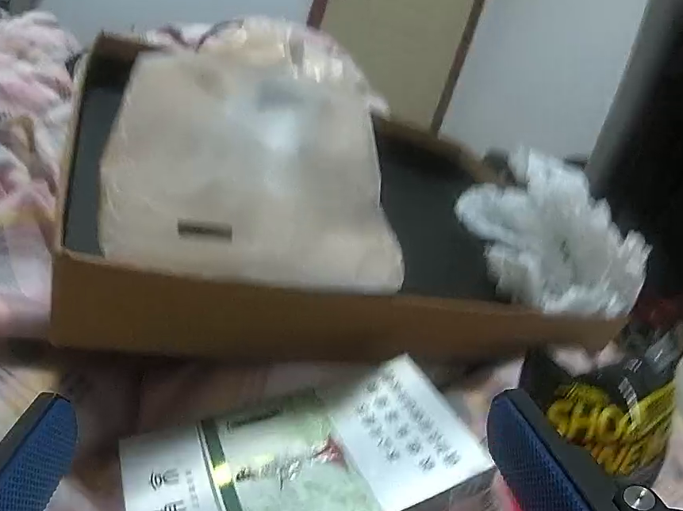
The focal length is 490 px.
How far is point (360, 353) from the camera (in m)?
0.168
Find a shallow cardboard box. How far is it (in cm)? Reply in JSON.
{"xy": [276, 322], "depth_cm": 14.4}
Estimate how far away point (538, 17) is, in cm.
188.8
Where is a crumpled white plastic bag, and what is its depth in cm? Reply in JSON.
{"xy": [554, 223], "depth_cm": 24.9}
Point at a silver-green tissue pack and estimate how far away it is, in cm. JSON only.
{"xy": [300, 476], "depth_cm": 11.8}
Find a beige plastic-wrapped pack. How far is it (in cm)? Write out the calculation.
Position in the image: (252, 167)
Edges: (105, 151), (379, 179)
Size in pixels = sqrt((379 - 105)^2 + (179 - 151)^2) = 275 px
Real size ≈ 7.8 cm
Distance = focal length * real size / size in pixels = 490 * 7.8 / 275 = 13.9 cm
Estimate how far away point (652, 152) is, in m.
0.994
